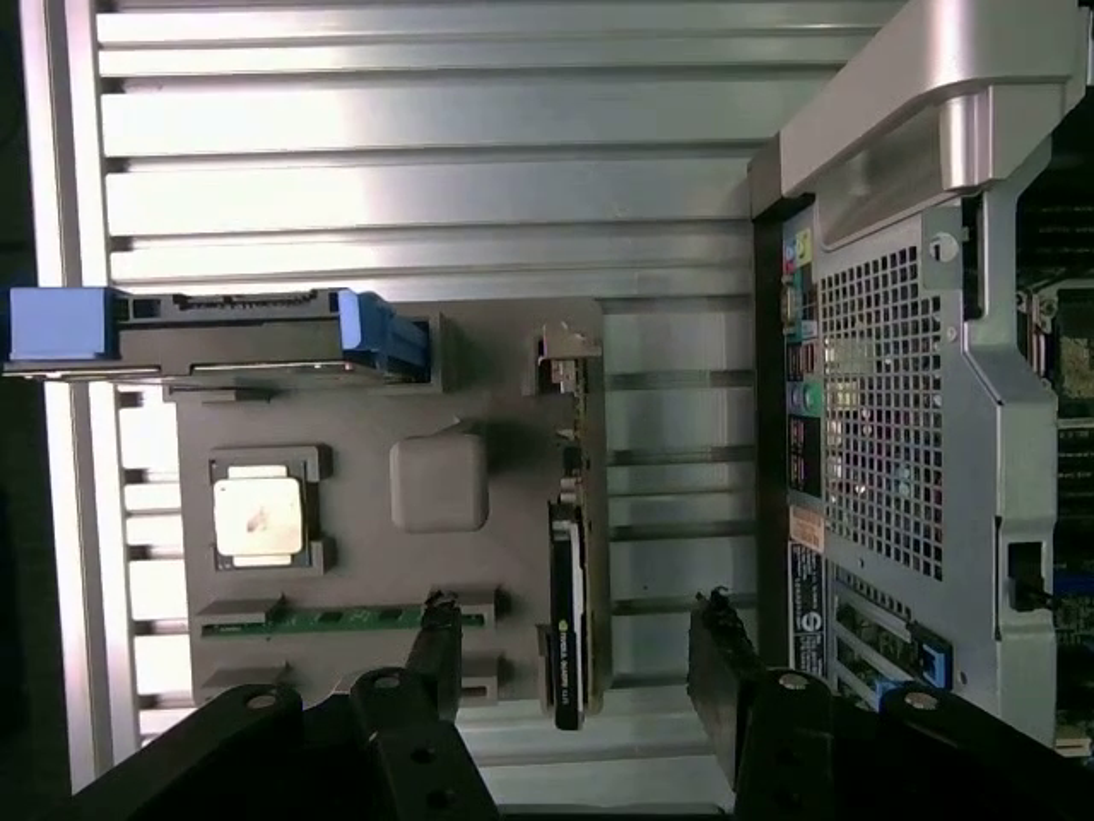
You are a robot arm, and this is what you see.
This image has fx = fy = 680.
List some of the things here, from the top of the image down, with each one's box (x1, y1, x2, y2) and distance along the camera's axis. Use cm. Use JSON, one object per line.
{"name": "silver computer case", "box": [749, 0, 1091, 742], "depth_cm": 22.2}
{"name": "gray foam tray", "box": [178, 299, 602, 703], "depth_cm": 34.5}
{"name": "green RAM stick", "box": [202, 607, 485, 638], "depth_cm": 33.1}

